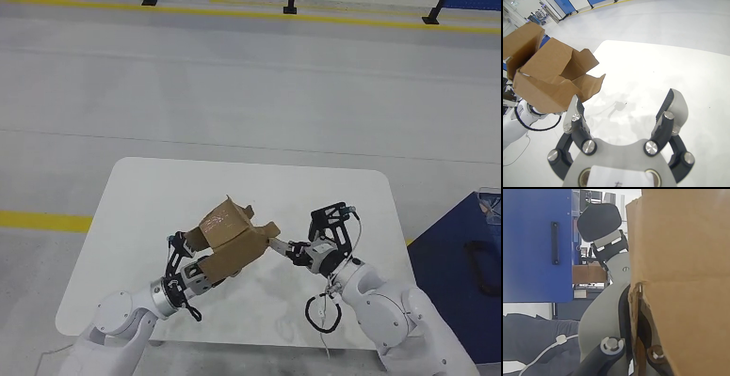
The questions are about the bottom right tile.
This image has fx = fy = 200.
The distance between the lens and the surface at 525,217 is 26.8 inches.
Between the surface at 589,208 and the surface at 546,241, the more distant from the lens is the surface at 546,241.
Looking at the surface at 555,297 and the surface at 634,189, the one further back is the surface at 634,189.
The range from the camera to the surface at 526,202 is 26.8 inches.
